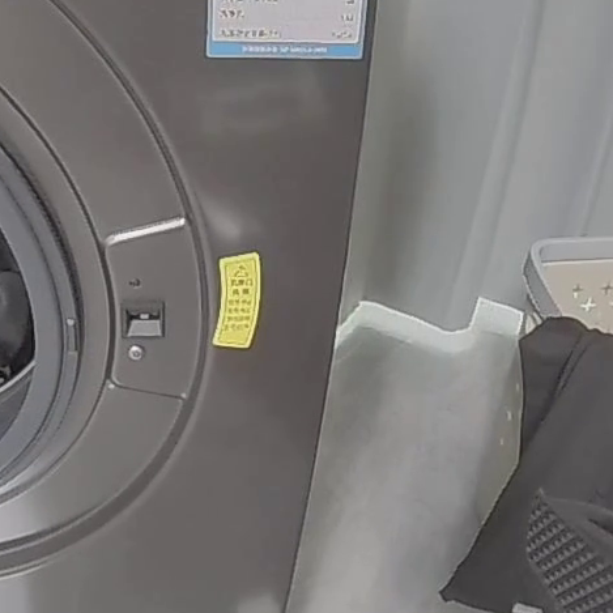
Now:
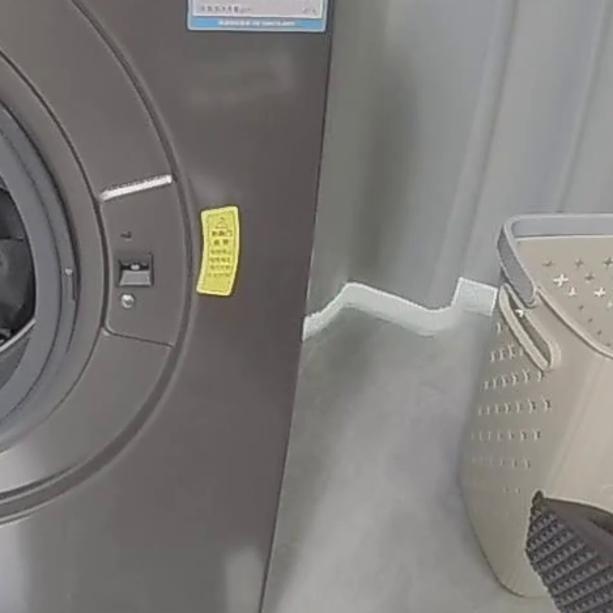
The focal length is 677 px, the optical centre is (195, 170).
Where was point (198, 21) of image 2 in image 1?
[218, 47]
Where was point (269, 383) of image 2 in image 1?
[291, 429]
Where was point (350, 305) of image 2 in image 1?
[364, 324]
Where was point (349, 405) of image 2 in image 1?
[364, 431]
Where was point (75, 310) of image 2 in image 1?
[78, 361]
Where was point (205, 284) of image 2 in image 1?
[222, 335]
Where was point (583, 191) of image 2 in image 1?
[604, 207]
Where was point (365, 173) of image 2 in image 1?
[381, 188]
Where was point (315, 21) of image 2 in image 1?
[350, 47]
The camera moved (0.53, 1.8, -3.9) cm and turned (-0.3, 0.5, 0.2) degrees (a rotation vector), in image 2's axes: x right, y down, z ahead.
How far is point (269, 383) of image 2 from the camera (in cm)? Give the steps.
Same point in image 1: (291, 429)
Lens distortion: too large to triangulate
Estimated depth: about 41.3 cm
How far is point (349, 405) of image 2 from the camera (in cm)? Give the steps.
Same point in image 1: (364, 431)
Lens distortion: too large to triangulate
Estimated depth: about 92.7 cm
